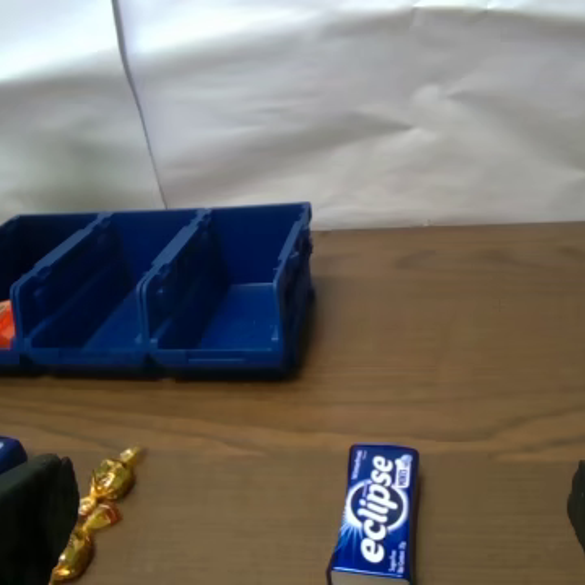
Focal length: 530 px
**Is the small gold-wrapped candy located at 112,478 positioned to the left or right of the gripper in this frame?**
Left.

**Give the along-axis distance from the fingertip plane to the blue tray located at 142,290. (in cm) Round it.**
25cm.

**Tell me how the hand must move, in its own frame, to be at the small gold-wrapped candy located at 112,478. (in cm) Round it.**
Left: 13cm, then down: 17cm, then forward: 15cm.

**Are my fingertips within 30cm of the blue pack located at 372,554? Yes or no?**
Yes.

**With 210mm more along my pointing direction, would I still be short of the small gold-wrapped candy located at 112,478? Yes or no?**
No.

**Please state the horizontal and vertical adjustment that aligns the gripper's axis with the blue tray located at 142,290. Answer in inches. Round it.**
Left: 5in, then down: 4in.

